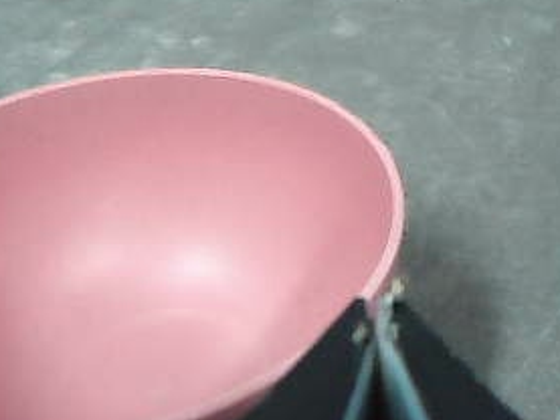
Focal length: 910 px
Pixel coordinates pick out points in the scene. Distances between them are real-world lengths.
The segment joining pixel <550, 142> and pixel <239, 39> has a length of 174 mm.
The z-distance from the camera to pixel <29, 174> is 291 mm.
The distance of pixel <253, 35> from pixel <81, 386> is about 241 mm.
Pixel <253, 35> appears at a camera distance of 468 mm.
